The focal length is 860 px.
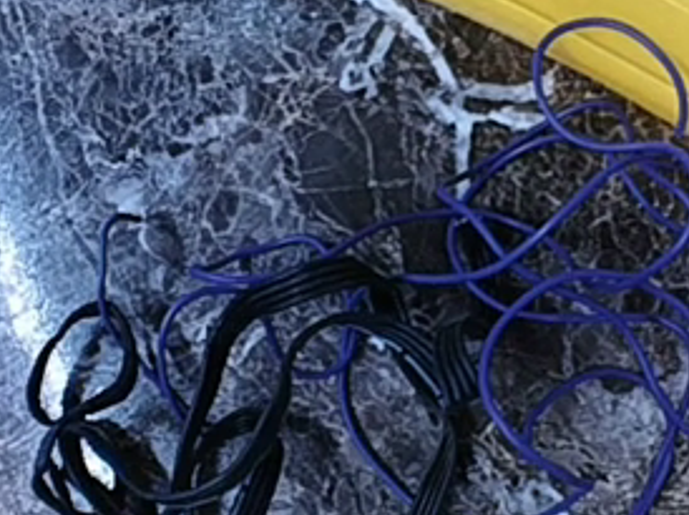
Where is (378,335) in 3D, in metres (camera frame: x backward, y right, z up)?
(-0.200, 0.008, -0.018)

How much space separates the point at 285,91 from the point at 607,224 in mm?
89

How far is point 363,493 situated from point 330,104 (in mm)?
97

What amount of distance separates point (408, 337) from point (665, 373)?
60 millimetres

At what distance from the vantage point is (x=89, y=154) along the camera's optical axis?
0.759ft

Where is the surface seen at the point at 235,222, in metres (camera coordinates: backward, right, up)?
(-0.218, -0.028, 0.009)

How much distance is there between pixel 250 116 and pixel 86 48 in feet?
0.188

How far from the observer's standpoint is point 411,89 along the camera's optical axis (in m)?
0.214

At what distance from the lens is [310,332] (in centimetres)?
20.6

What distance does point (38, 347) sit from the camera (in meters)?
0.226

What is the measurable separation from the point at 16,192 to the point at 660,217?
0.570 ft

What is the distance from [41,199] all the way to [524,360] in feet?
0.450

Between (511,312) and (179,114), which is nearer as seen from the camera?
(511,312)

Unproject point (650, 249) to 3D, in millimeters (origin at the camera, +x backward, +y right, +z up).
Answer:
(-194, 72, 1)

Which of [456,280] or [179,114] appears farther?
[179,114]

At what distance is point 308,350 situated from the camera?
0.685ft

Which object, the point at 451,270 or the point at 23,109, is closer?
the point at 451,270

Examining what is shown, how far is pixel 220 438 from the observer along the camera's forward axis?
0.681 feet

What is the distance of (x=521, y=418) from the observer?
19.5 cm

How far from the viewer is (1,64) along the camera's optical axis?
9.61 inches

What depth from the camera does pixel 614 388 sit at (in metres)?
0.191
